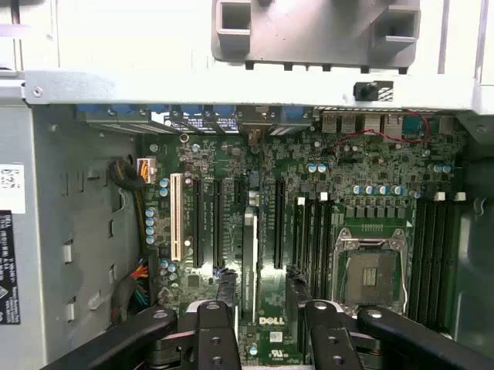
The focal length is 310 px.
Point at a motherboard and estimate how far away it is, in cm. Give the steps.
Location: (318, 202)
Endpoints: (148, 253), (423, 228)
Apparent size = sqrt((423 - 148)^2 + (253 - 228)^2) = 276 px
True size ≈ 27.9 cm
Distance from the camera = focal length * true size / apparent size = 310 * 27.9 / 276 = 31.3 cm
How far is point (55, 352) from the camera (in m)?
0.178
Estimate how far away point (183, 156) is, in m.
0.300
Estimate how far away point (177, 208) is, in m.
0.294
